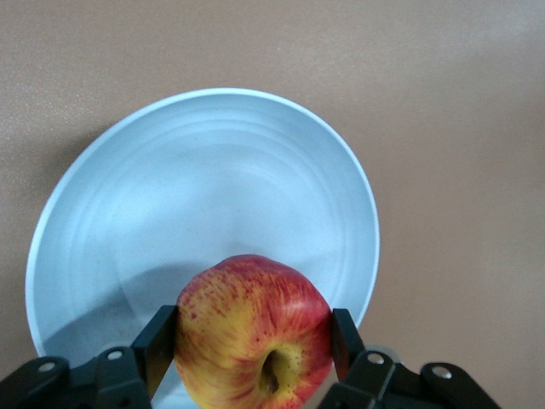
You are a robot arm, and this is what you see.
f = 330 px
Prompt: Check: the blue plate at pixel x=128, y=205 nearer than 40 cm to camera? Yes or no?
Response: Yes

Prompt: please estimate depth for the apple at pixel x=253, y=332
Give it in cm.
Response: Around 12.6 cm

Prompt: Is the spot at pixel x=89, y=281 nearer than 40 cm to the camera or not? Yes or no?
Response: Yes

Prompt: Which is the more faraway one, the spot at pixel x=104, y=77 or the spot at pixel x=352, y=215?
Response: The spot at pixel x=352, y=215

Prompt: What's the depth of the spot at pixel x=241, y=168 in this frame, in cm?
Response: Around 19.5 cm

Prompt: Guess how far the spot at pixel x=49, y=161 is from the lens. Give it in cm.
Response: Around 16.0 cm

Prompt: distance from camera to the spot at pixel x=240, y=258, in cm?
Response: Around 15.4 cm

